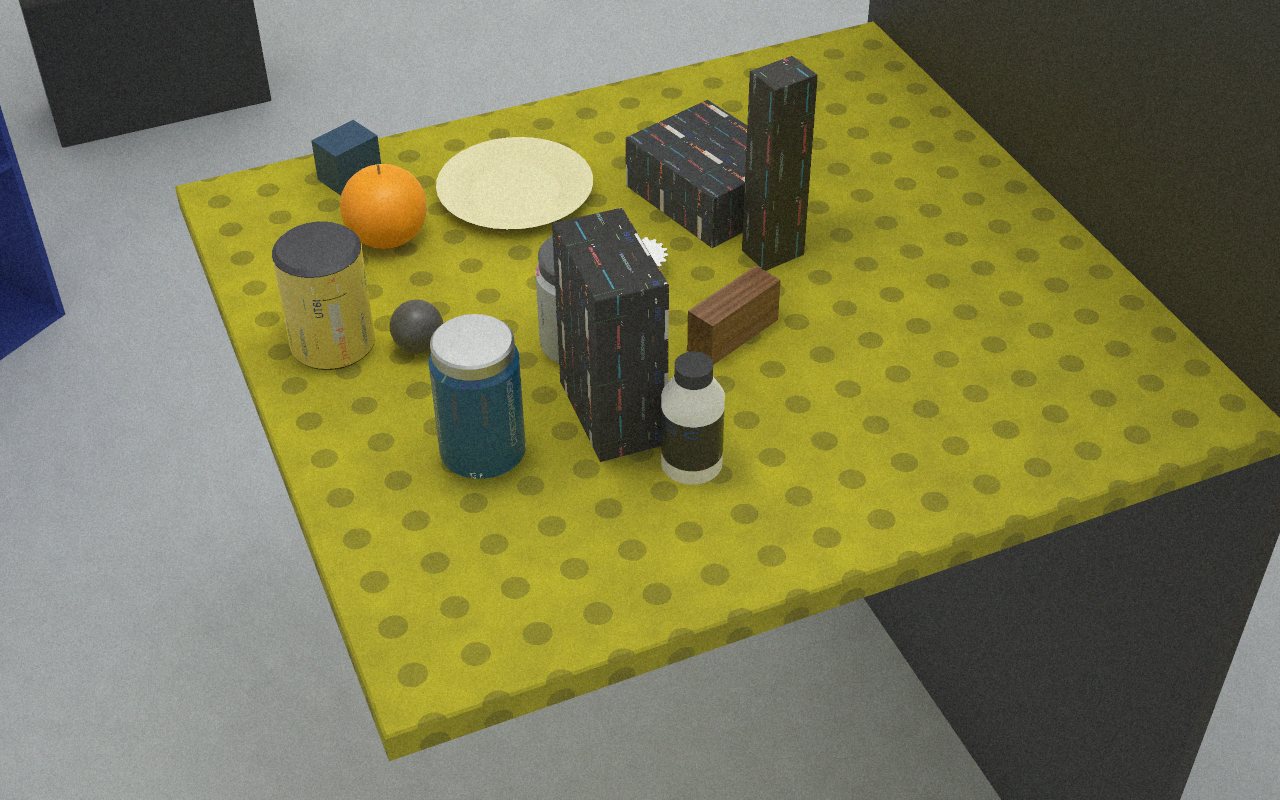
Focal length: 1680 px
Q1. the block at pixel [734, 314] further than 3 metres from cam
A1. no

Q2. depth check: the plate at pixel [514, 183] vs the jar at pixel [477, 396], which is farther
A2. the plate

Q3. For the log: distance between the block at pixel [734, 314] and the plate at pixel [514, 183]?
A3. 0.32 metres

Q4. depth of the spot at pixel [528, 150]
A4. 1.67 metres

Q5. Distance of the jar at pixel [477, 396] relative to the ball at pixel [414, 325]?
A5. 0.17 metres

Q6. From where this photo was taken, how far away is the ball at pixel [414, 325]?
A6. 1.43 metres

